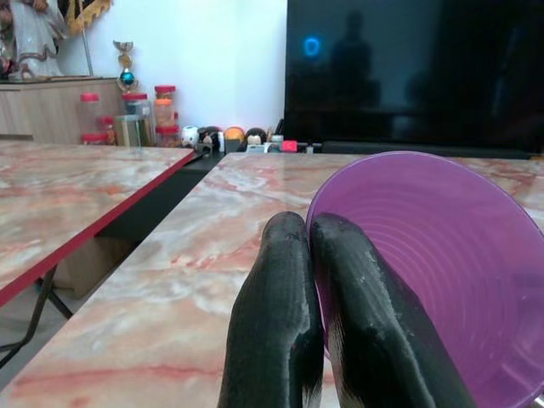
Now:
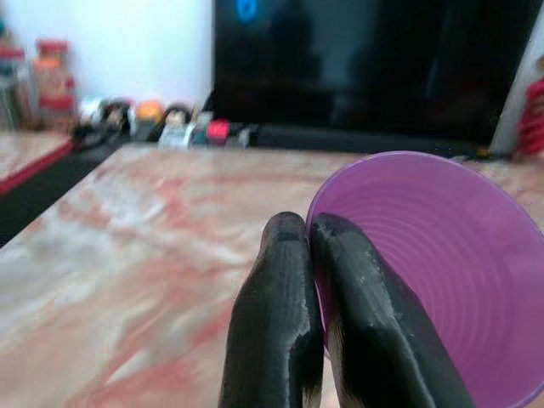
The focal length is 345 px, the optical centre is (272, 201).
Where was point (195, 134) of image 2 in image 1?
[272, 150]
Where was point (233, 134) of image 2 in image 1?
[302, 150]
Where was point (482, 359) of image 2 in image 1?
on the gripper
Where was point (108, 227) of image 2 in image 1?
[236, 189]
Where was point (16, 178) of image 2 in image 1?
[170, 170]
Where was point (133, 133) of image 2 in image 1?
[222, 150]
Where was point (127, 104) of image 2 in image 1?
[217, 130]
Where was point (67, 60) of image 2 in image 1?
[175, 99]
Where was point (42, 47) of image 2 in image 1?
[158, 91]
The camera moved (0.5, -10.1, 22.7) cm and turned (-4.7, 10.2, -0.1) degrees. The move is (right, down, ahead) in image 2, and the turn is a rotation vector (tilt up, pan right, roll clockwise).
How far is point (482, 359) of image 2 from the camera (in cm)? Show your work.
In image 1: it moves with the camera, so can't triangulate
Depth by eye ~ 10.4 cm
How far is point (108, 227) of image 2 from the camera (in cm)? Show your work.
In image 1: (236, 189)
Lens distortion: small
Corrected for the turn = (236, 189) rotated by (4.7, -10.2, 0.1) degrees = (172, 159)
Shift in y = 159 - 227 = -68 px
Pixels from centre = 159 - 201 = -42 px
Depth = (focal length * move down - pixels from centre * move ahead) / shift = (345 * (-10.1) - (-42) * 22.7) / (-68) = (-3484.5 - (-953.4)) / (-68) = -2531.1 / (-68) = 37.2 cm
